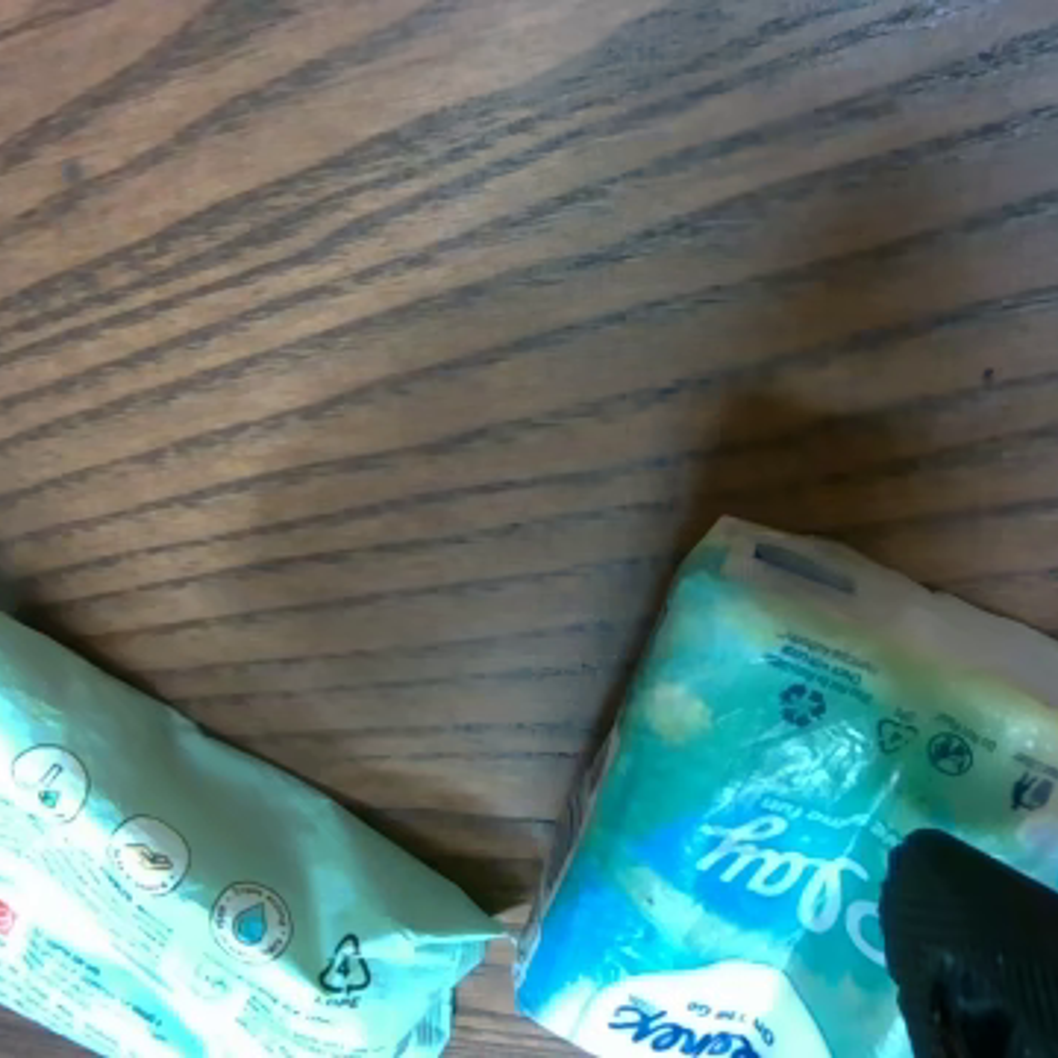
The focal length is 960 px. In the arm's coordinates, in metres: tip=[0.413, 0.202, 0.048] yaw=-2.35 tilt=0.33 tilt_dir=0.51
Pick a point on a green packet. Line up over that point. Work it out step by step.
Green packet: pixel (174, 906)
Going straight down, the gripper lands at: (541, 644)
Offset right in the picture: about -0.050 m
Offset up in the picture: about -0.039 m
Picture right, in the arm's axes = (cos(yaw), sin(yaw)) = (cos(-2.35), sin(-2.35)) = (-0.703, -0.711)
Picture up, in the arm's axes = (-sin(yaw), cos(yaw)) = (0.711, -0.703)
Move = offset right * picture right + offset up * picture up = -0.050 * (-0.703, -0.711) + (-0.039) * (0.711, -0.703) = (0.007, 0.063) m
Target = tip + move = (0.413, 0.202) + (0.007, 0.063) = (0.420, 0.265) m
Length of the move = sqrt(0.007^2 + 0.063^2) = 0.063 m
Lined up before the move (within 0.02 m)? 0.063 >= 0.02, so no
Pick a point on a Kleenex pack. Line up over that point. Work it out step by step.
Kleenex pack: pixel (853, 715)
Going straight down, the gripper lands at: (541, 644)
Offset right in the picture: about 0.040 m
Offset up in the picture: about 0.011 m, after correcting for the viewing angle (in raw pixels, the point is below the landing spot)
Picture right, in the arm's axes = (cos(yaw), sin(yaw)) = (cos(-2.35), sin(-2.35)) = (-0.703, -0.711)
Picture up, in the arm's axes = (-sin(yaw), cos(yaw)) = (0.711, -0.703)
Move = offset right * picture right + offset up * picture up = 0.040 * (-0.703, -0.711) + 0.011 * (0.711, -0.703) = (-0.020, -0.036) m
Target = tip + move = (0.413, 0.202) + (-0.020, -0.036) = (0.393, 0.166) m
Length of the move = sqrt((-0.020)^2 + (-0.036)^2) = 0.041 m
Lined up before the move (within 0.02 m)? 0.041 >= 0.02, so no
